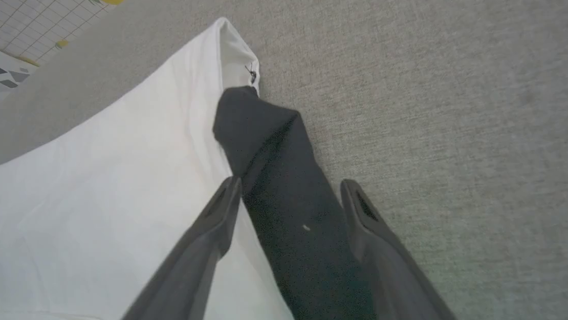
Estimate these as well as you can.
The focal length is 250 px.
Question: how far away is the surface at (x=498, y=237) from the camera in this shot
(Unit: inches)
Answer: 3.5in

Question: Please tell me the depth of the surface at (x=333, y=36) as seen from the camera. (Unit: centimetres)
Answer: 14.5cm

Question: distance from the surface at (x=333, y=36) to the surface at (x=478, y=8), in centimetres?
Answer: 7.0cm

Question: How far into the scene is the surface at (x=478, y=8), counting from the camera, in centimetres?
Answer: 11.7cm

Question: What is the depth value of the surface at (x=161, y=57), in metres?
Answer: 0.215m

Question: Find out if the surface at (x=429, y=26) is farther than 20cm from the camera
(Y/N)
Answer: N

